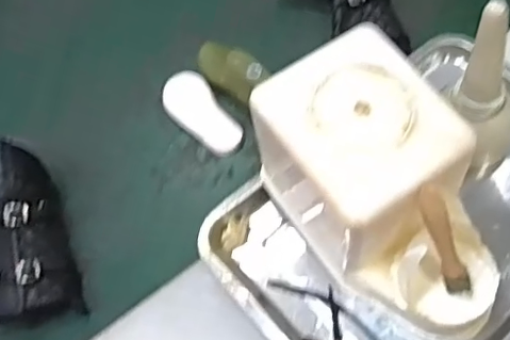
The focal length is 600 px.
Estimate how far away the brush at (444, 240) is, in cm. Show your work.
Edge pixels: (425, 186), (461, 294)
Real span parallel to the image plane ≈ 9.2 cm
Span in pixels = √((461 − 425)² + (294 − 186)²) = 114 px
Distance = focal length × real span ÷ span in pixels = 600 × 9.2 ÷ 114 = 48.4 cm
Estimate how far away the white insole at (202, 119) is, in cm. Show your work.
Edge pixels: (171, 76), (232, 154)
Real span parallel to the image plane ≈ 12.2 cm
Span in pixels = √((232 − 171)² + (154 − 76)²) = 99 px
Distance = focal length × real span ÷ span in pixels = 600 × 12.2 ÷ 99 = 73.9 cm
